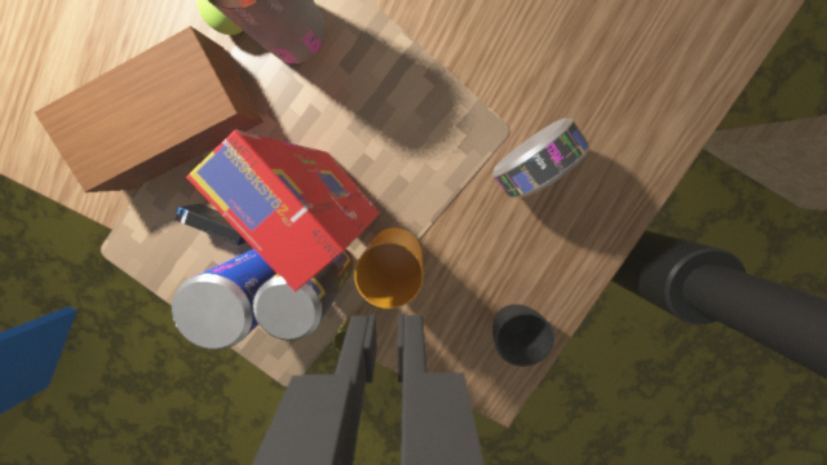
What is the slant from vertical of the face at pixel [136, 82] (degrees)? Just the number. 90
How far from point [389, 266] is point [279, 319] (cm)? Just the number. 15.0
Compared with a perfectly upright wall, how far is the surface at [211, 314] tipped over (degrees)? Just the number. 90
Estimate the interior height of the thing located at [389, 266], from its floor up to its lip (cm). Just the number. 7.9
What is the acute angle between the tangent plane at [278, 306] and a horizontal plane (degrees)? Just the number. 0
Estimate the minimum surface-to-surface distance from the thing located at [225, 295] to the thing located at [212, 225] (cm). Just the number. 1.0
